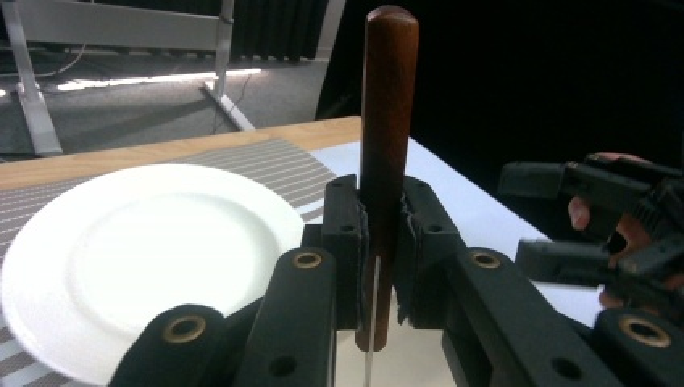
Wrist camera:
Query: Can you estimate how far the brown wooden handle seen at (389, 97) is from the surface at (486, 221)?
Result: 46.9 cm.
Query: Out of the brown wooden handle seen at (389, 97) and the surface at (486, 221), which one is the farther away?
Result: The surface at (486, 221).
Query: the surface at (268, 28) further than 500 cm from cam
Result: No.
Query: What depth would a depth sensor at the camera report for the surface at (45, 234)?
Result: 24.9 cm.
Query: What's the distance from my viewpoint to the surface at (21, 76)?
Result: 126.5 cm.
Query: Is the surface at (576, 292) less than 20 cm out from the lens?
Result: No.
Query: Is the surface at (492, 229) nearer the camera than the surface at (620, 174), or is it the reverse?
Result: The surface at (620, 174).
